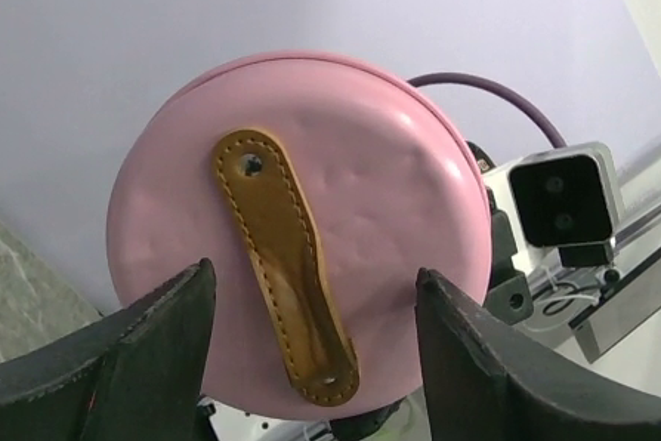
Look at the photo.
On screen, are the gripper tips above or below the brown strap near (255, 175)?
Below.
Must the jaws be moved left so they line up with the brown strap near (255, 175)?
Yes.
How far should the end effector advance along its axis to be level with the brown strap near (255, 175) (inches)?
0.8
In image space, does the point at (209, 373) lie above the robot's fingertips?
No.
